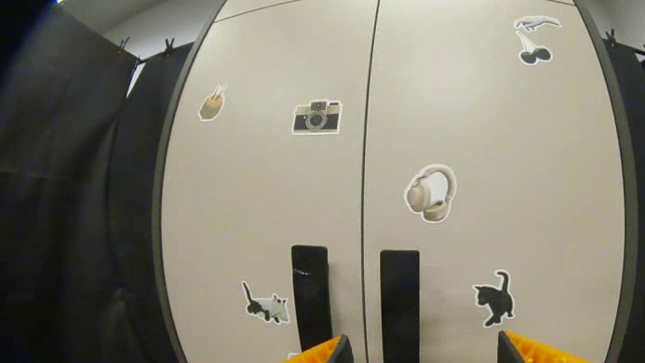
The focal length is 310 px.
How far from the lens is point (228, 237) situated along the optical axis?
323 millimetres

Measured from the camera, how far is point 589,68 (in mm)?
210

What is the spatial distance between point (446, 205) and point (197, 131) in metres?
0.319

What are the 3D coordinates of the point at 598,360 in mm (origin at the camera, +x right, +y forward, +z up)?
(262, 149, -214)

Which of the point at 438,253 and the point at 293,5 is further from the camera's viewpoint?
the point at 293,5

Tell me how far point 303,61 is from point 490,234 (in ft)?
0.956

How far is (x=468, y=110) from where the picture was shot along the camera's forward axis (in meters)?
0.253

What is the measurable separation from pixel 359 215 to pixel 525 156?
0.550 ft

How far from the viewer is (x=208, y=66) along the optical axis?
0.391 meters

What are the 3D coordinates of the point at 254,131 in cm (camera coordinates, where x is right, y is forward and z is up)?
(-8.0, 33.1, 6.3)

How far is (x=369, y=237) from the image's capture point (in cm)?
26.4

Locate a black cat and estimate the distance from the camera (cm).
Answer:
(496, 298), 21.1 cm

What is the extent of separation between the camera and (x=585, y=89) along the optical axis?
0.209 meters

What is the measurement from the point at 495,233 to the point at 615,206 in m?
0.134

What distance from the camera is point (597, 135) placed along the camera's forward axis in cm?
19.8

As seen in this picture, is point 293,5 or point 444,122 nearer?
point 444,122

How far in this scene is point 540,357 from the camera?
8.0 cm
